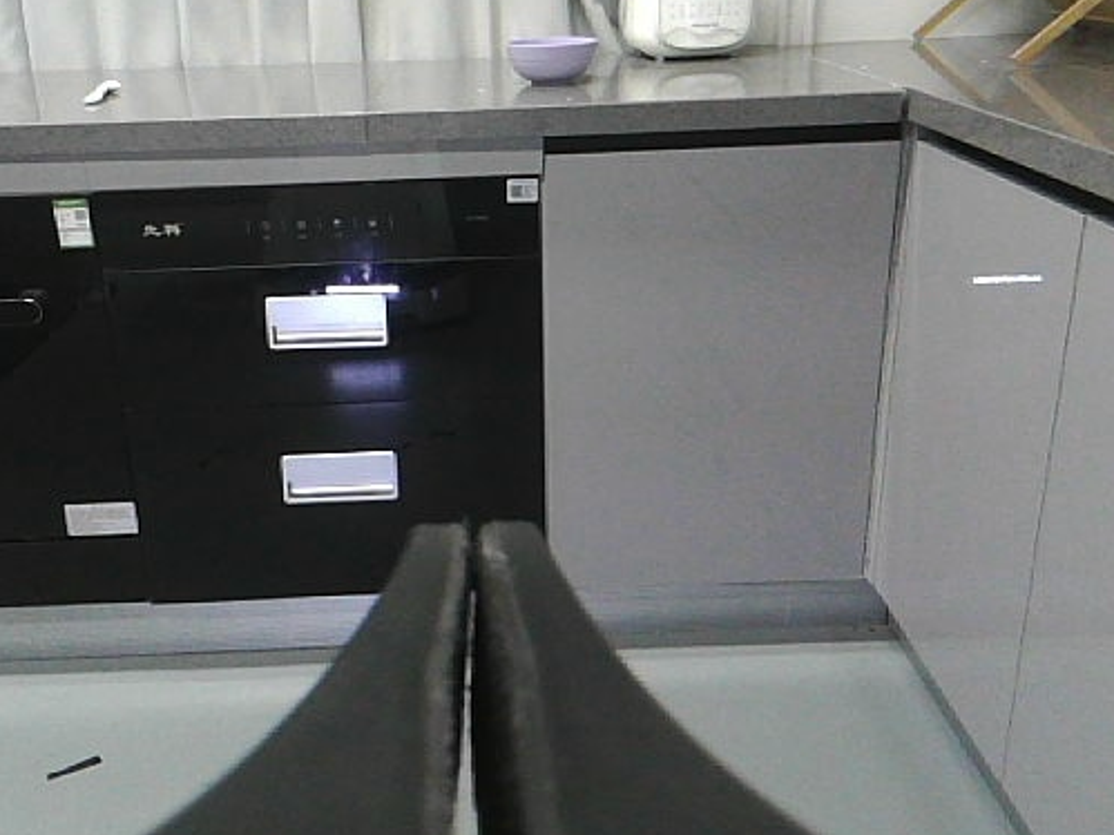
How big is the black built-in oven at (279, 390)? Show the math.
Physical size ≈ 57.8 cm
Edge pixels: (125, 398), (540, 379)
Size in pixels = √((540 - 125)² + (398 - 379)²) = 415 px
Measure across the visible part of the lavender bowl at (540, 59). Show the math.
Physical size ≈ 11.3 cm
Edge pixels: (510, 59), (590, 59)
Size in pixels = 590 - 510 = 80 px
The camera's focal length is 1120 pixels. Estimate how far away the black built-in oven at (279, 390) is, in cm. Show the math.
Distance = focal length · physical size / size in pixels = 1120 · 57.8 / 415 = 156.0 cm
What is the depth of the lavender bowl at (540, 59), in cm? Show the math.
Distance = focal length · physical size / size in pixels = 1120 · 11.3 / 80 = 158.2 cm
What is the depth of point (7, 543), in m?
1.643
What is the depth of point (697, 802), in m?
0.070
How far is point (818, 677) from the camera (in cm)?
162.7
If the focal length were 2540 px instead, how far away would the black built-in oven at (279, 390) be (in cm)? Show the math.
Distance = focal length · physical size / size in pixels = 2540 · 57.8 / 415 = 353.8 cm
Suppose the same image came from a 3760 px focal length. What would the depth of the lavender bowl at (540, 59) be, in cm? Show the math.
Distance = focal length · physical size / size in pixels = 3760 · 11.3 / 80 = 531.1 cm
